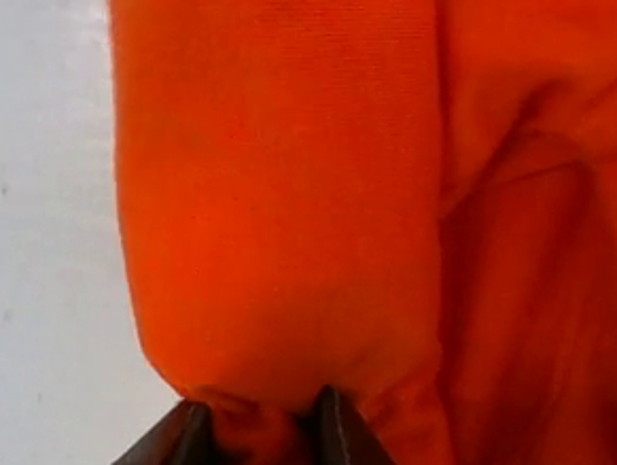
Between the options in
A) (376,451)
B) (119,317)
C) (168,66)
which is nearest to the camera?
(376,451)

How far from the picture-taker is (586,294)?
0.465 feet

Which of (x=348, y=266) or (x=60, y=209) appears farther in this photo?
(x=60, y=209)

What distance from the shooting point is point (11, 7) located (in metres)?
0.18

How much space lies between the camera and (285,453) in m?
0.13

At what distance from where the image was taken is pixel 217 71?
13.3cm

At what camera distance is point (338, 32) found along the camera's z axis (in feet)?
0.43

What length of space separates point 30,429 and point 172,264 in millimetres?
85

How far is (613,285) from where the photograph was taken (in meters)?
0.14

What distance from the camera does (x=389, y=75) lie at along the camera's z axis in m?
0.13

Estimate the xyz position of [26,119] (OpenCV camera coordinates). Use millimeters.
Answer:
(-61, -24, 182)

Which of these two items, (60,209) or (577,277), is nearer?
(577,277)

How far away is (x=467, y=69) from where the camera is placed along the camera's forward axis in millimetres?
138

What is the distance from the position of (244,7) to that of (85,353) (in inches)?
3.55

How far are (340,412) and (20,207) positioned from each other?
95 millimetres

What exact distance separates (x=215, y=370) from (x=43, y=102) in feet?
0.27

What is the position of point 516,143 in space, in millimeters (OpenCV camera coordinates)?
(35, -15, 143)

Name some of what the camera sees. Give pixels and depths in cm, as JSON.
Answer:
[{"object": "orange t-shirt", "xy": [450, 126], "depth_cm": 14.1}]
